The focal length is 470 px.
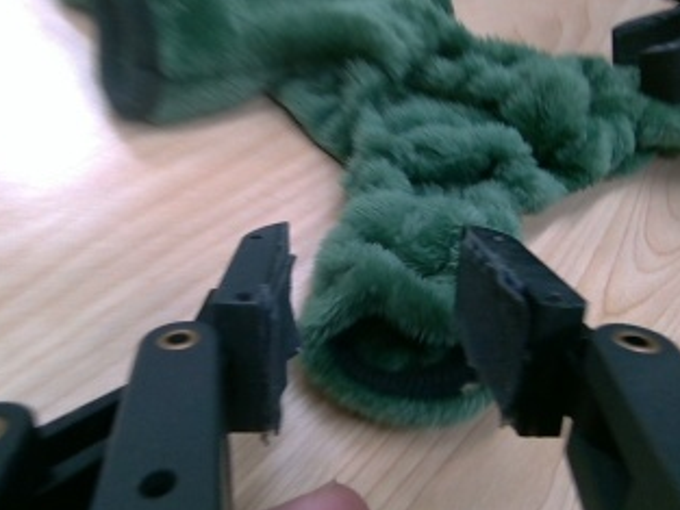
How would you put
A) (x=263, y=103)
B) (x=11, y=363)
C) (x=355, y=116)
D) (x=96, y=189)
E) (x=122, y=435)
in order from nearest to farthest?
(x=122, y=435), (x=11, y=363), (x=96, y=189), (x=355, y=116), (x=263, y=103)

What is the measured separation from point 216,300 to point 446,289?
2.39 inches

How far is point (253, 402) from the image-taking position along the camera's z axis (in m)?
0.07

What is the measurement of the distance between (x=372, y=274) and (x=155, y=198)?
0.246 feet

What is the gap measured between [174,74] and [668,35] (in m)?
0.23

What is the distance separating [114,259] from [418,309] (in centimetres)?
8.3

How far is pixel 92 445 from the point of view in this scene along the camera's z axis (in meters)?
0.07

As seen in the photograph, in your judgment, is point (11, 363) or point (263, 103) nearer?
point (11, 363)

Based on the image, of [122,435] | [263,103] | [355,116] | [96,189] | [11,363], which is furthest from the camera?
[263,103]

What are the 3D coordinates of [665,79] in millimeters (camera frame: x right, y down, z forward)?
(130, -70, 190)

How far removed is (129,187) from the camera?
0.14m

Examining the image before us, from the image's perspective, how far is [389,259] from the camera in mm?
117

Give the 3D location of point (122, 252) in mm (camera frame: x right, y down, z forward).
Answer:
(-61, -1, 130)

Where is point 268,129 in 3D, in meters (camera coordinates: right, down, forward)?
(-0.027, -0.047, 0.177)

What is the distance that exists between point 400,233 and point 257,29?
3.70 inches

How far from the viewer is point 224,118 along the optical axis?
0.573 feet

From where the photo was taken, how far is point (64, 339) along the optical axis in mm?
112

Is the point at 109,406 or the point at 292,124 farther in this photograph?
the point at 292,124

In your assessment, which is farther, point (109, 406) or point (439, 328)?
point (439, 328)

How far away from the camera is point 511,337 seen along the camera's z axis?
3.05 inches

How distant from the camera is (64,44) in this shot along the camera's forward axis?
18.1 cm

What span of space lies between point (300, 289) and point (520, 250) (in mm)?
58

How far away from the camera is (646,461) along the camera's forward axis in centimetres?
5.2
